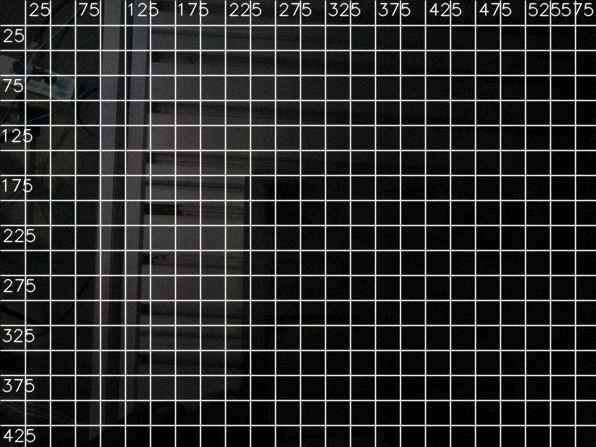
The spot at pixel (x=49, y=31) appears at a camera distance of 109.1 centimeters.
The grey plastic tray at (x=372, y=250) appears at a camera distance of 28.6 centimeters.
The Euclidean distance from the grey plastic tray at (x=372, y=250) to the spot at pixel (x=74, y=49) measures 122.1 centimeters.
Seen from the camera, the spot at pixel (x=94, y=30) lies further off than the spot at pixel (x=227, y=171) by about 80.8 centimeters.
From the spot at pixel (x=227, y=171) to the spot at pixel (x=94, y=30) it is 112.6 centimeters.
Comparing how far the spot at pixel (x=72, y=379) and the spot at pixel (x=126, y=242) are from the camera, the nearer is the spot at pixel (x=126, y=242).
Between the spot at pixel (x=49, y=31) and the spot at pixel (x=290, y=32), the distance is 117.4 centimeters.
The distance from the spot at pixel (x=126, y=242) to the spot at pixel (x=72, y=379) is 110.1 centimeters.
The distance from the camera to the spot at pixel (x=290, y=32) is 28.8 centimeters.
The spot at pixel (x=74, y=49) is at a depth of 109.5 centimeters.
